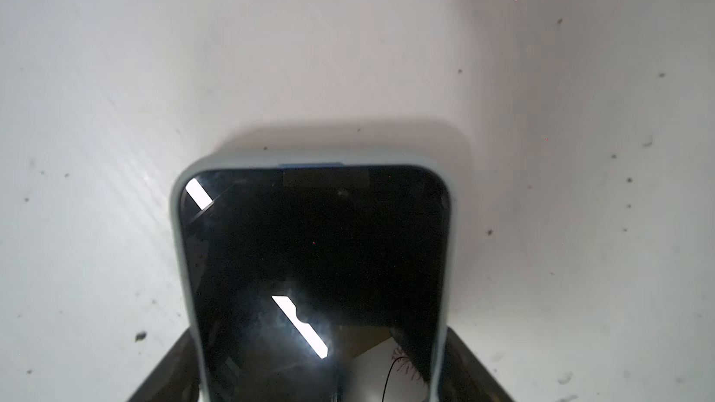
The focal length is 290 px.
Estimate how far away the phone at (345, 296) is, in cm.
8.2
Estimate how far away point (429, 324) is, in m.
0.084
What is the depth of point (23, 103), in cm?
8.0
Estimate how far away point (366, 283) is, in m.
0.082
